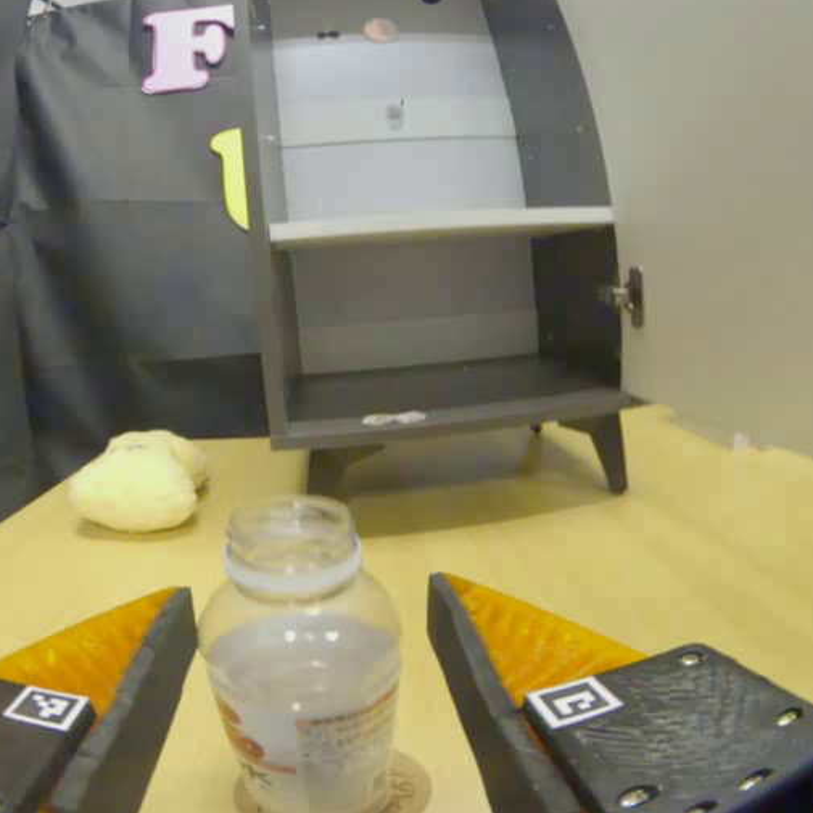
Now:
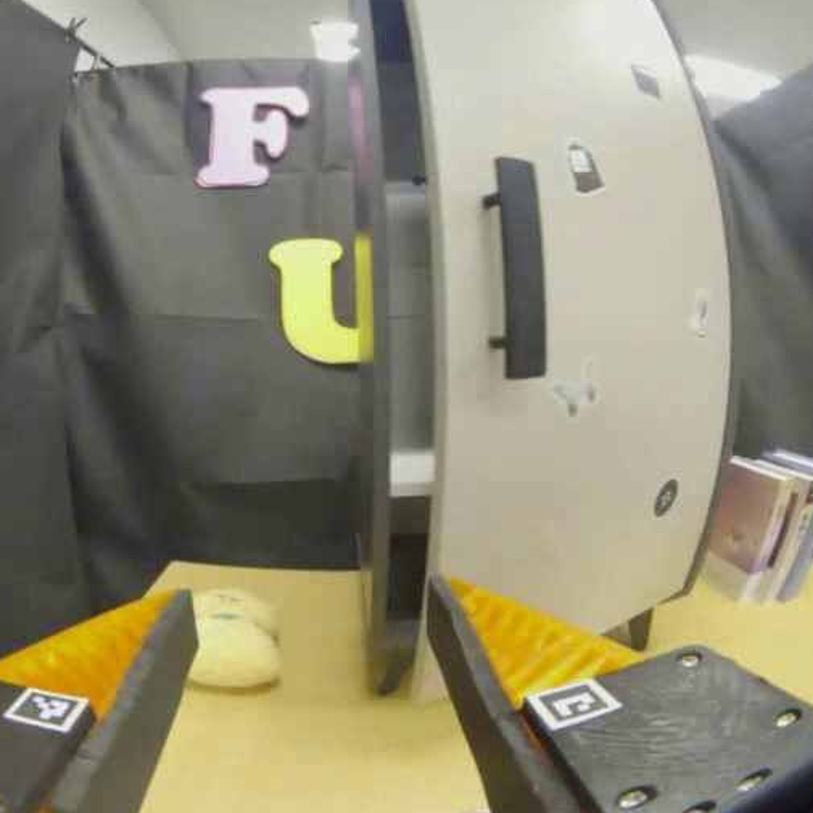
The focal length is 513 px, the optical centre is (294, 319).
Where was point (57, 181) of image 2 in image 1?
[12, 101]
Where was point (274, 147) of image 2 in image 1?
[212, 55]
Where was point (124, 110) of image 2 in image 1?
[74, 39]
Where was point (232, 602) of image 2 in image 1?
[151, 435]
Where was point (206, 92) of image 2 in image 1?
[149, 17]
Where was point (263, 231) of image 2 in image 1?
[205, 125]
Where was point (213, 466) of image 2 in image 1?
[163, 344]
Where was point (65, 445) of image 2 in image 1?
[22, 338]
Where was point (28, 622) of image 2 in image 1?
out of view
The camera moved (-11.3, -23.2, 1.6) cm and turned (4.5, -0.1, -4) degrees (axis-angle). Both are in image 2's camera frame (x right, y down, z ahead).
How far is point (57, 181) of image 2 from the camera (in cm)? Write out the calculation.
In image 1: (12, 101)
Lens distortion: too large to triangulate
Depth ≈ 114.3 cm
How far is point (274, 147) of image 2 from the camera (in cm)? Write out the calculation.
In image 1: (212, 55)
Lens distortion: too large to triangulate
Depth ≈ 128.9 cm
